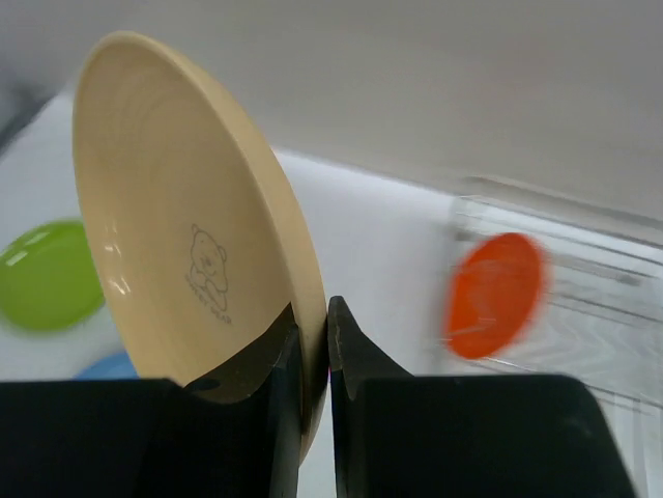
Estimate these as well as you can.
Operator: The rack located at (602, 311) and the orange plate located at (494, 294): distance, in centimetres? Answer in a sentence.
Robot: Taking depth into account, the rack located at (602, 311) and the orange plate located at (494, 294) are 22.9 cm apart.
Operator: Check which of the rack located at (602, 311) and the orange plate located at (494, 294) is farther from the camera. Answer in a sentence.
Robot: Comparing the orange plate located at (494, 294) and the rack located at (602, 311), the more distant object is the rack.
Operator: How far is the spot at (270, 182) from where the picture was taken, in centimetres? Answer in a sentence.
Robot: Measured from the camera, the spot at (270, 182) is 11.1 cm away.
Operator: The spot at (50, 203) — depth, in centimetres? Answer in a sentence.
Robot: Measured from the camera, the spot at (50, 203) is 56.1 cm away.
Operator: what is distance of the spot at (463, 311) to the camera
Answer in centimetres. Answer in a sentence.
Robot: The spot at (463, 311) has a depth from the camera of 45.7 cm.
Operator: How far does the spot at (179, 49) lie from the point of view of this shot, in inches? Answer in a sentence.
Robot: The spot at (179, 49) appears at a camera distance of 20.1 in.
